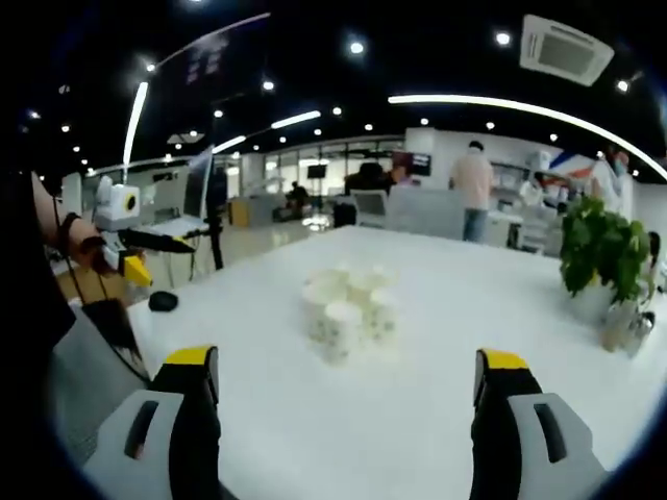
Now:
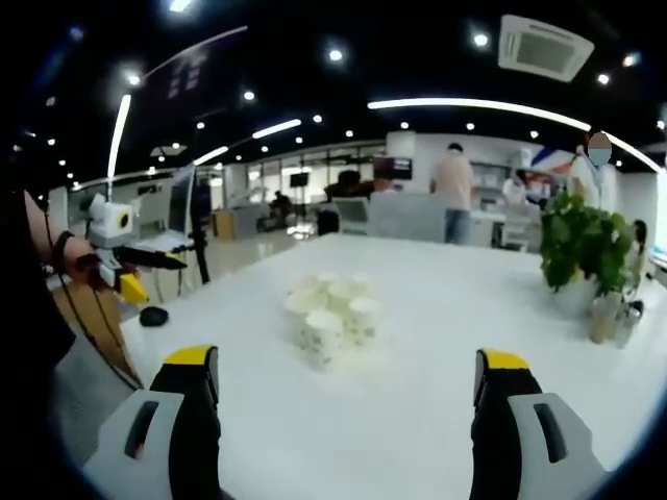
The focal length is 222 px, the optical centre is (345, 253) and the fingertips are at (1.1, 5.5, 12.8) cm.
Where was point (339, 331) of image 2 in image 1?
[358, 324]
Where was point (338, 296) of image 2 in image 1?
[358, 288]
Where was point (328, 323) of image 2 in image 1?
[347, 315]
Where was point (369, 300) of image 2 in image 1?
[388, 294]
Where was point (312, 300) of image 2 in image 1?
[331, 291]
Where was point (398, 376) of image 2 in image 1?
[415, 374]
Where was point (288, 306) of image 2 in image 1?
[306, 296]
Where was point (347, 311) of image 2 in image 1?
[368, 304]
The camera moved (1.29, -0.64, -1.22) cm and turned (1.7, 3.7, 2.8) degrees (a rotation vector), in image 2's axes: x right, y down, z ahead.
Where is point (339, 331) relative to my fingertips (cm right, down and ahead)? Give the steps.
Same point in image 1: (358, 324)
Lens distortion: small
Without the rotation = (358, 324) rotated by (-1.7, -3.7, -2.8) degrees = (347, 331)
Shift in x = 347 - 339 = 8 px, too small to triangulate
Depth by eye: about 30.4 cm
Right of the camera: about -0.8 cm
Down from the camera: about 11.2 cm
From the fingertips = (right, down, depth) - fingertips = (-0.8, 11.2, 30.4) - (1.1, 5.5, 12.8) = (-1.9, 5.7, 17.6) cm
Between the fingers? no
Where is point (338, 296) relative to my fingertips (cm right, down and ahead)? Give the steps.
Same point in image 1: (358, 288)
Lens distortion: small
Without the rotation = (358, 288) rotated by (-1.7, -3.7, -2.8) degrees = (346, 294)
Shift in x = 346 - 338 = 8 px, too small to triangulate
Depth by eye: about 38.2 cm
Right of the camera = (x - centre x) * depth / focal length = (338 - 345) * 38.2 / 222 = -1.2 cm
Down from the camera = (y - centre y) * depth / focal length = (296 - 253) * 38.2 / 222 = 7.4 cm
From the fingertips = (right, down, depth) - fingertips = (-1.2, 7.4, 38.2) - (1.1, 5.5, 12.8) = (-2.3, 1.9, 25.4) cm
Between the fingers? no
